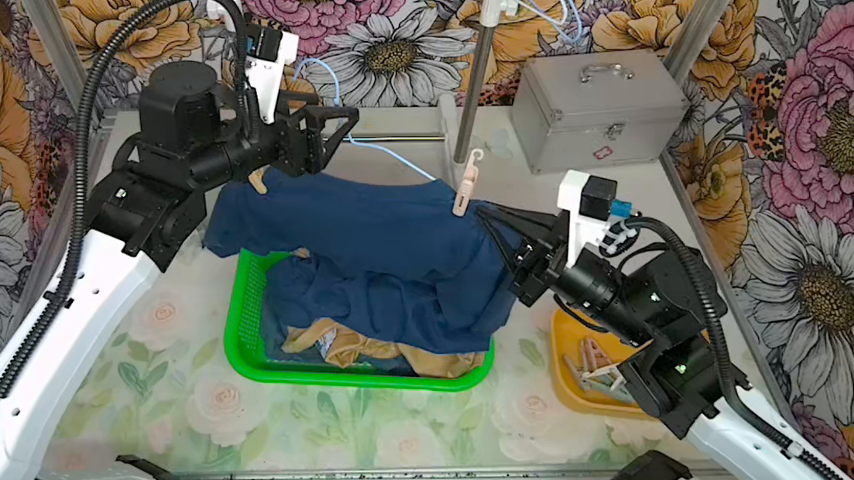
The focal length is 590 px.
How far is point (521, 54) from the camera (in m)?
1.174
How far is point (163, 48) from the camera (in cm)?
115.4
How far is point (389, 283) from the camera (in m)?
0.826
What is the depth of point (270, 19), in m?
1.106
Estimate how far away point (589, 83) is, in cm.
106.3
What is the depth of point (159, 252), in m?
0.488
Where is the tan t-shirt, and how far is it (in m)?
(341, 349), 0.804 m
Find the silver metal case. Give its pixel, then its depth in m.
(611, 120), 1.049 m
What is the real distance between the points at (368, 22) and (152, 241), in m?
0.746
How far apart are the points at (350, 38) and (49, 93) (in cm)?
57.9
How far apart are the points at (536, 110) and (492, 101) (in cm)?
20.0
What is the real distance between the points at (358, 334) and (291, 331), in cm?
12.6
